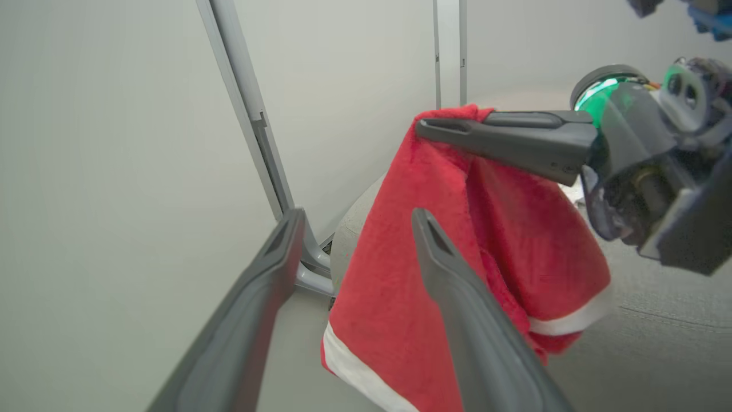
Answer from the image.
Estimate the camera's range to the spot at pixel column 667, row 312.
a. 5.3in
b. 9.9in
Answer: b
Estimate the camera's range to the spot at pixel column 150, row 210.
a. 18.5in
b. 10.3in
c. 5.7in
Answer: a
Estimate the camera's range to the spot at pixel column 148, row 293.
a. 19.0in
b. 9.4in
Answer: a
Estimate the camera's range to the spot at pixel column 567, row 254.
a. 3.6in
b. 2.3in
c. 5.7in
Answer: c
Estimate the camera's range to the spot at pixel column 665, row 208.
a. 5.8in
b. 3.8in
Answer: b
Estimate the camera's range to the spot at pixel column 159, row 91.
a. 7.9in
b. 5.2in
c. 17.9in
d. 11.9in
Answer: c
